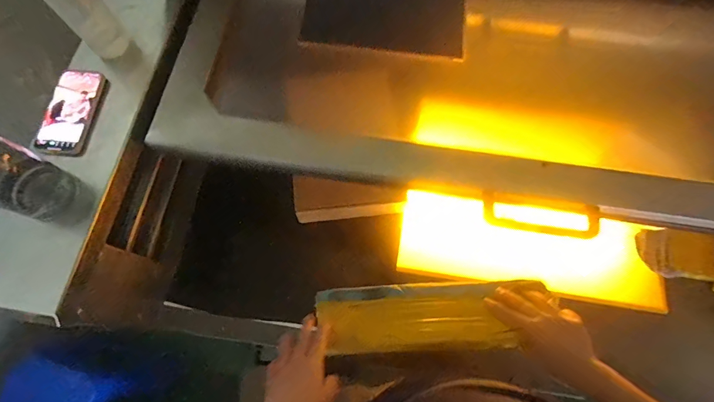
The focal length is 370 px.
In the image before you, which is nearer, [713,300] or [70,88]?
[70,88]

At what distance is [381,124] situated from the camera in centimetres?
95.1

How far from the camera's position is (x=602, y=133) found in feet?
3.820

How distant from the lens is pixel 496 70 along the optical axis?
3.573 feet

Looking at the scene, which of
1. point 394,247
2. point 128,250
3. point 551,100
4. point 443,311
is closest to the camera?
point 443,311

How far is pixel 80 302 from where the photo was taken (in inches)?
23.92

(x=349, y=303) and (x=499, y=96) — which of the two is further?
(x=499, y=96)

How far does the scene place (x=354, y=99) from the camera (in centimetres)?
92.3

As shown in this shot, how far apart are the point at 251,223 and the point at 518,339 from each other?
680mm

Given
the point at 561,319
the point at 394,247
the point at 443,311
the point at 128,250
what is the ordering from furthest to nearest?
the point at 394,247 > the point at 128,250 > the point at 443,311 > the point at 561,319

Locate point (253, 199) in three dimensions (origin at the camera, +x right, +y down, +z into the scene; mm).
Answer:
(-266, -4, 958)

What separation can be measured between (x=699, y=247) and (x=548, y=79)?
556 millimetres

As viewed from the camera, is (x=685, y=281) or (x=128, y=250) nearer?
(x=128, y=250)

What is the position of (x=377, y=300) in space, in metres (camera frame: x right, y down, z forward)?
(0.037, 0.175, 0.655)

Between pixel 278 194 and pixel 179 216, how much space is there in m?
0.236

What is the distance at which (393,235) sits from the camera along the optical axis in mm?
939

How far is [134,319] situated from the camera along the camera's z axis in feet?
2.429

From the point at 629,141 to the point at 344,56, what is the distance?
0.920 metres

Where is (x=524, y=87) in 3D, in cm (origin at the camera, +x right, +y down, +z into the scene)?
(50.4, -34.1, 112.0)

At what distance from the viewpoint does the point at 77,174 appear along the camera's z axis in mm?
630

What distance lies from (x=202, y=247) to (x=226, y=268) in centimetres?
8.3

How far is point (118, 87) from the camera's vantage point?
0.742m

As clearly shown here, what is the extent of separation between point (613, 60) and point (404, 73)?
2.110 feet
